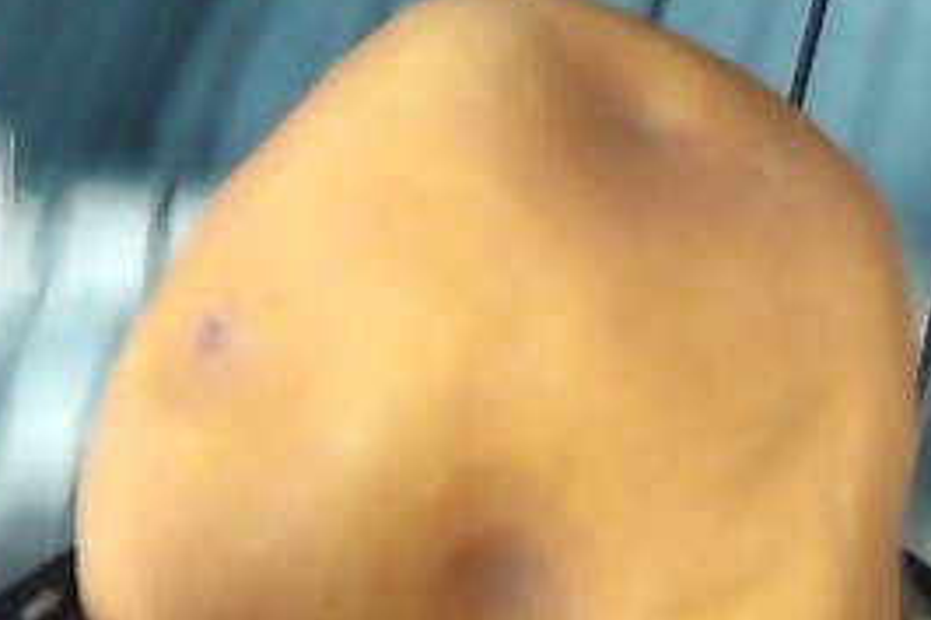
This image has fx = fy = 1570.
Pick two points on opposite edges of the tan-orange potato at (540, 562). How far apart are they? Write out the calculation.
True size ≈ 5.2 cm
Edges: (80, 544), (899, 576)
Size in pixels = √((899 - 80)² + (576 - 544)²) = 820 px
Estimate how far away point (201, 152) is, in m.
0.294
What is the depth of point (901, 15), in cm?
27.2
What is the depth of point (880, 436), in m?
0.098
